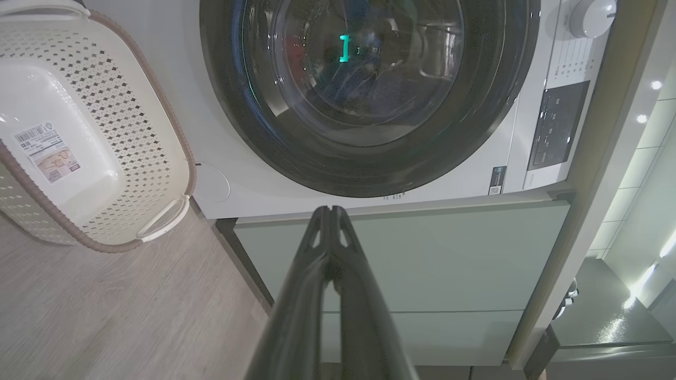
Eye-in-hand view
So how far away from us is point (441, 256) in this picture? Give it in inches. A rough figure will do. Around 25in.
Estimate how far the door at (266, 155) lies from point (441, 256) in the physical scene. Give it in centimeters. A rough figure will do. Looks like 47cm.
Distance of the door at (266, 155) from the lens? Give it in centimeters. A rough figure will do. Close to 48cm.
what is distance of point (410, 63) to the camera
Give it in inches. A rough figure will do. The camera is 17in from point (410, 63).
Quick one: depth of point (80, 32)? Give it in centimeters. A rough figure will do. 34cm or so.
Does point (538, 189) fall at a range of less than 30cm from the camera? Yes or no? no
